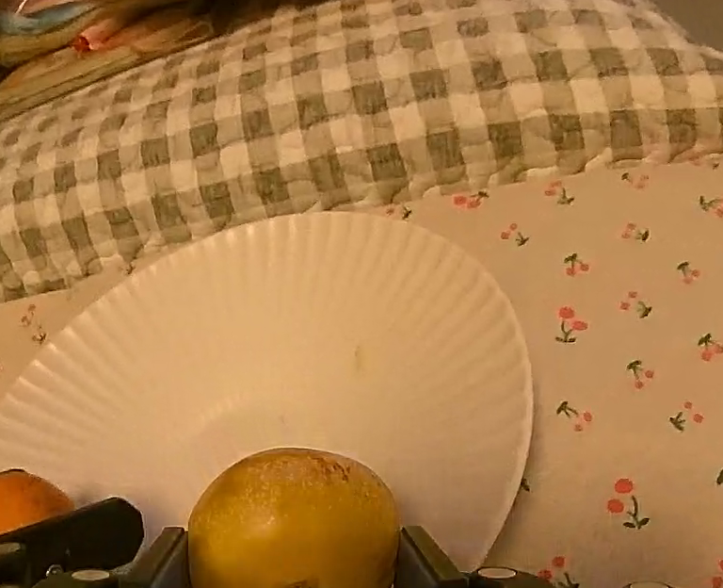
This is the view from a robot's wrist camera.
**i need the depth for the yellow-brown fruit at x=296, y=548
I need it in cm. Answer in a sentence.**
The distance from the camera to the yellow-brown fruit at x=296, y=548 is 12.2 centimeters.

**Which of these is closer to the viewer: the surface at x=152, y=395 or the surface at x=697, y=479? Answer in a sentence.**
Of the surface at x=152, y=395 and the surface at x=697, y=479, the shallower in depth is the surface at x=697, y=479.

**Check which of the surface at x=529, y=301 and the surface at x=661, y=513 is farther from the camera. Answer in a sentence.**
Ranking the surface at x=529, y=301 and the surface at x=661, y=513 by depth, the farther comes out as the surface at x=529, y=301.

**If you stretched a string from the yellow-brown fruit at x=296, y=548 straight to the surface at x=213, y=262, how long would it be (cm)? Answer in a sentence.**
Between the yellow-brown fruit at x=296, y=548 and the surface at x=213, y=262, the distance is 18.5 centimeters.

**whats closer to the camera the surface at x=457, y=2 or the surface at x=162, y=332
Answer in a sentence.**
When the surface at x=457, y=2 and the surface at x=162, y=332 are compared by distance to the camera, the closer is the surface at x=162, y=332.

**What distance is the surface at x=213, y=262 from the camera at (cm)? Answer in a sentence.**
The camera sees the surface at x=213, y=262 at a depth of 28.9 centimeters.

**Between the surface at x=697, y=479 and the surface at x=457, y=2, what's the distance (cm)? Answer in a sentence.**
Between the surface at x=697, y=479 and the surface at x=457, y=2, the distance is 27.9 centimeters.

